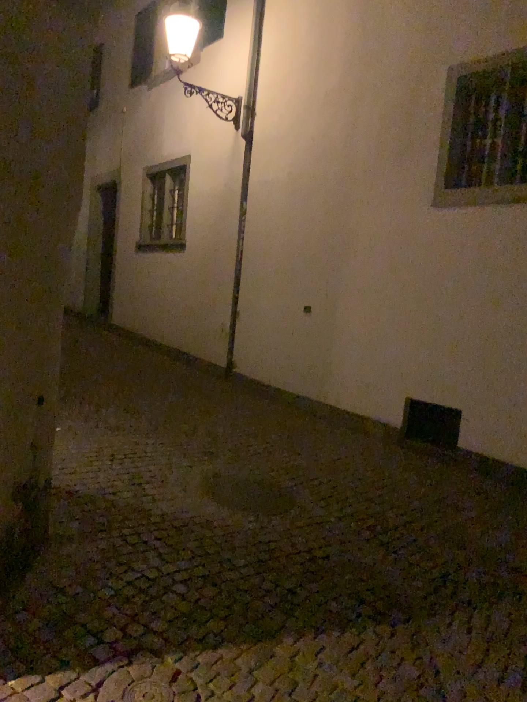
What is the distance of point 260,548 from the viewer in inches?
139

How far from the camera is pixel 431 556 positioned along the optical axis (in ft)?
12.0

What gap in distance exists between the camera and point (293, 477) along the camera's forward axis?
4816 millimetres

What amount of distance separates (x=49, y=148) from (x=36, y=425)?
1.37 m

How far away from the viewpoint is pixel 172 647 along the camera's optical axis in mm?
2525

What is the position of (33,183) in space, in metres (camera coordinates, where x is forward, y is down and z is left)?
(2.73, -0.75, 1.07)

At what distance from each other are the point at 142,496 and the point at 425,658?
6.98ft

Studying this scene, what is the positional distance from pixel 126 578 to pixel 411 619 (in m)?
1.47

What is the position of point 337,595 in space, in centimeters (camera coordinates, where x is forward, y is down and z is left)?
(312, 134, -40)

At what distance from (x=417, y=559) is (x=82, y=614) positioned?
2.02 metres

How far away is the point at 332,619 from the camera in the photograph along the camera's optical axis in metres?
2.89

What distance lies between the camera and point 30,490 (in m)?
3.03

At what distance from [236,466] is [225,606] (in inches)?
80.9

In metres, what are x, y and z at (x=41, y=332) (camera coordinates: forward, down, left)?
(2.92, -0.06, 1.11)

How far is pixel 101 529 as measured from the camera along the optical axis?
3.49 m

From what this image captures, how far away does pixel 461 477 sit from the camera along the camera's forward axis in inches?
195

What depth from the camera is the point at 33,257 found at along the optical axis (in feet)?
9.18
